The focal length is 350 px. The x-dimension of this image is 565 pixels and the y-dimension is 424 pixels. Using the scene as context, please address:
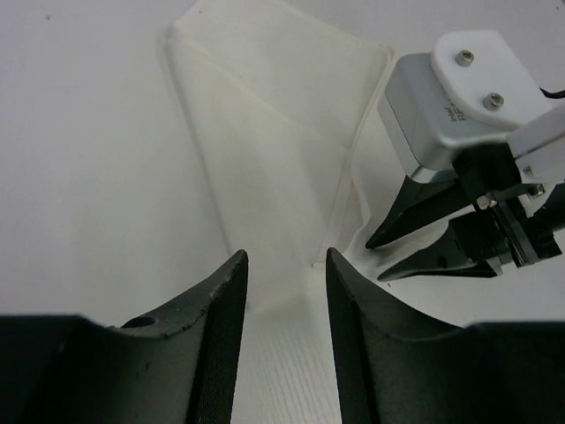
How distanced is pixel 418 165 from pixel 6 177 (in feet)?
0.83

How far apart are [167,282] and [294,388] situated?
0.11 m

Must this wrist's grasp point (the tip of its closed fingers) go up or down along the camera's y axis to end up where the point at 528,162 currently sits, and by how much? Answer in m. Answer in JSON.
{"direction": "up", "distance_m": 0.035}

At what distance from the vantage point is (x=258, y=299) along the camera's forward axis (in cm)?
24.2

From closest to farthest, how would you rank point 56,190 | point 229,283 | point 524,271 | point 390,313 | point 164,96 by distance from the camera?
point 390,313
point 229,283
point 56,190
point 164,96
point 524,271

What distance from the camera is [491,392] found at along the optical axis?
3.4cm

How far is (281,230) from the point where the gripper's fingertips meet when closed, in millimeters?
118

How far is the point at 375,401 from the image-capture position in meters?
0.07

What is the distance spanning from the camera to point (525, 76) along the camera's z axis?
4.57 inches

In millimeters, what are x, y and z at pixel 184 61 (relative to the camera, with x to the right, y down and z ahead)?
(-90, -134, 302)

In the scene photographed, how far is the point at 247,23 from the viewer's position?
0.34 m

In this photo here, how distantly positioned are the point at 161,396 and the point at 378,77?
37.8 centimetres

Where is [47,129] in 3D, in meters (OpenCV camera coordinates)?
(-0.172, -0.060, 0.246)

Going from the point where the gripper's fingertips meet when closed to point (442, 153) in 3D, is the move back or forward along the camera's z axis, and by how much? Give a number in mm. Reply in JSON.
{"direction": "back", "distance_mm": 38}

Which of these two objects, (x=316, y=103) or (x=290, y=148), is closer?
(x=290, y=148)

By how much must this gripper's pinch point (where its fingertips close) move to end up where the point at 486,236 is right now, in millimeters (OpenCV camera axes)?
(91, -8, 5)

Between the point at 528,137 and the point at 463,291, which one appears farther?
the point at 463,291

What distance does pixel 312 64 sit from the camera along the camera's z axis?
1.145ft

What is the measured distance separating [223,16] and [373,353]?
0.36 metres

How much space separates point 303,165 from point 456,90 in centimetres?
19.5

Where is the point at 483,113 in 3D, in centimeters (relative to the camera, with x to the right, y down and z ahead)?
(5.9, -3.0, 10.4)

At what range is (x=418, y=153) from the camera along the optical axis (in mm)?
121

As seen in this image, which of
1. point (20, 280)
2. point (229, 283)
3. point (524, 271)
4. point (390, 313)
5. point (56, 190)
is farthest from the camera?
point (524, 271)

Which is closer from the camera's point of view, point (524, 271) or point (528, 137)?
point (528, 137)

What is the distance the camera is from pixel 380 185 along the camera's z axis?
31.3 cm

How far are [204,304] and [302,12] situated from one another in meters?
0.38

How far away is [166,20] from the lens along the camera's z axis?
31.7 cm
